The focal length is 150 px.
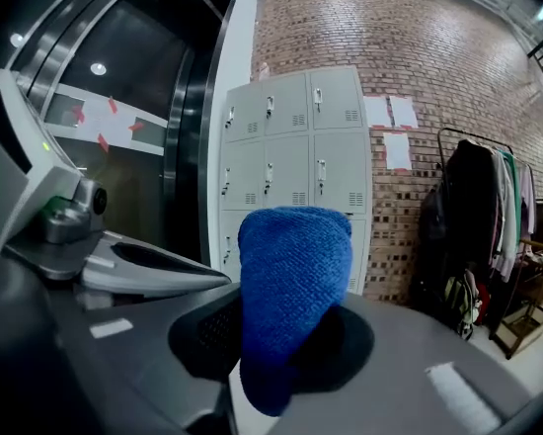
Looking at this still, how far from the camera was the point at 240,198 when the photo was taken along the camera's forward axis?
0.91 meters

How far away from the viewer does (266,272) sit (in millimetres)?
75

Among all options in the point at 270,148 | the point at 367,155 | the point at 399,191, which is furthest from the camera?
the point at 399,191

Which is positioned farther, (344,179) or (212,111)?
(212,111)

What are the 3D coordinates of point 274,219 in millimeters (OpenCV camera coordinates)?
(2, 1, 83)

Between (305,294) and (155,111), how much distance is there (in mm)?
1167

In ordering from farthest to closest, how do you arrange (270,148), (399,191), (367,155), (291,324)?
(399,191), (270,148), (367,155), (291,324)

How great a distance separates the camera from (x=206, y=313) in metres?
0.06

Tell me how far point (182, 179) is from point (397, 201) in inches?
60.60

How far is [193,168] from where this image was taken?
808 millimetres

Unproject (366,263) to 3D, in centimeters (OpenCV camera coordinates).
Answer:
(49.3, 24.4, 68.1)

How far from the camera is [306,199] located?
770 millimetres

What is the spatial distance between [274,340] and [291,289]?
0.101ft

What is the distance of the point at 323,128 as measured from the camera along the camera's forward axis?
2.290ft

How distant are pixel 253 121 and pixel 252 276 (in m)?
1.00

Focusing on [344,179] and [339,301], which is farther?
[344,179]

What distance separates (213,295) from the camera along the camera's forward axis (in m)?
0.08

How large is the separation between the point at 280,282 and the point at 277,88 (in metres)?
1.09

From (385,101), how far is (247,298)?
1.60 meters

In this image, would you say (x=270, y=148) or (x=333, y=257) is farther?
(x=270, y=148)

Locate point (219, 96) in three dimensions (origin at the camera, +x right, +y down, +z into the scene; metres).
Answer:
(-0.385, -0.873, 0.866)

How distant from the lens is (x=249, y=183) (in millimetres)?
881

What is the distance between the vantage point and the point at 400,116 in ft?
2.71
